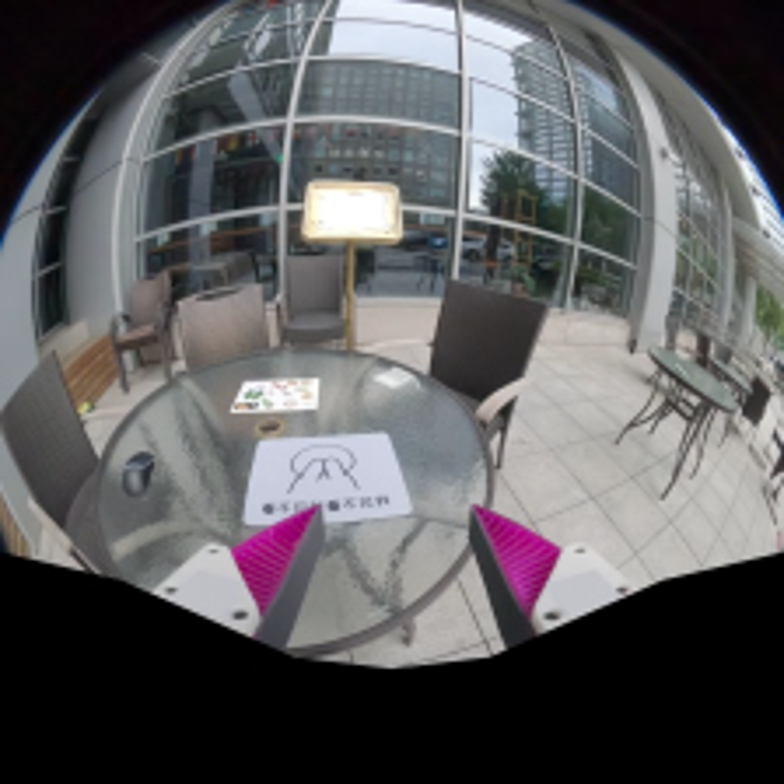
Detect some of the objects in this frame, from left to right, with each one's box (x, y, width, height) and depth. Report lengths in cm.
round glass patio table: [98, 350, 396, 304], 35.2 cm
brown wicker chair: [108, 270, 64, 122], 223.9 cm
brown wicker chair: [178, 284, 92, 87], 139.5 cm
colorful sticker sheet: [231, 378, 87, 35], 74.1 cm
white printed mat: [245, 434, 168, 91], 50.9 cm
brown wicker chair: [276, 256, 70, 87], 260.2 cm
gold sign stand: [301, 182, 101, 168], 115.5 cm
brown wicker chair: [430, 280, 120, 189], 132.1 cm

